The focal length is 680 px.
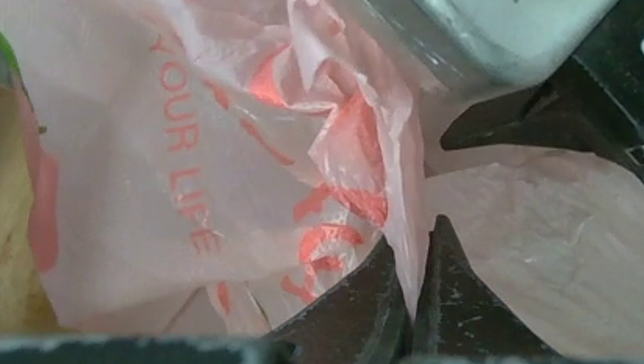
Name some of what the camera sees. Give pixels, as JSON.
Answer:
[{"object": "thin translucent pink plastic bag", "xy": [185, 82]}]

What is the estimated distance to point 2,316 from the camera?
35.8 cm

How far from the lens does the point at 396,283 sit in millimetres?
102

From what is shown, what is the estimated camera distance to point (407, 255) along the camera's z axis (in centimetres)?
11.4

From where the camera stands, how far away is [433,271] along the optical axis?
0.347 feet

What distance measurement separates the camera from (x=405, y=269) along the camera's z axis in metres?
0.108

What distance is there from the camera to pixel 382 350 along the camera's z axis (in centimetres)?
7.8

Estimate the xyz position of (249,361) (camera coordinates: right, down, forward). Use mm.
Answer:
(-3, 9, 36)

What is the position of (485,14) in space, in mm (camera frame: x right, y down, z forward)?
(26, -26, 103)

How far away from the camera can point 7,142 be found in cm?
36.8

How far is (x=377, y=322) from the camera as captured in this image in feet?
0.287
